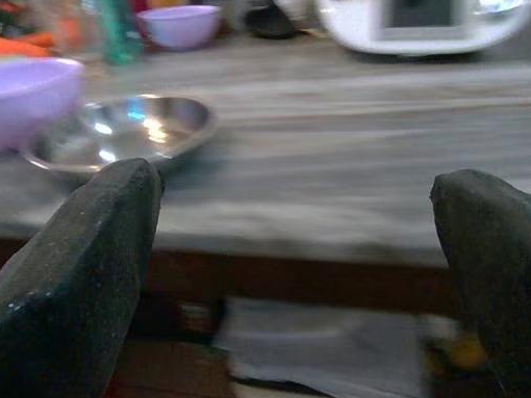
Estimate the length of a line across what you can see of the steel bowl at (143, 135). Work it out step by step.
Real size ≈ 15.1 cm
Opposite edges: (30, 144), (214, 130)
Size in pixels = √((214 - 30)² + (144 - 130)²) = 185 px
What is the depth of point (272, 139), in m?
0.374
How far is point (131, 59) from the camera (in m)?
0.700
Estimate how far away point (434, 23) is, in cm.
54.3
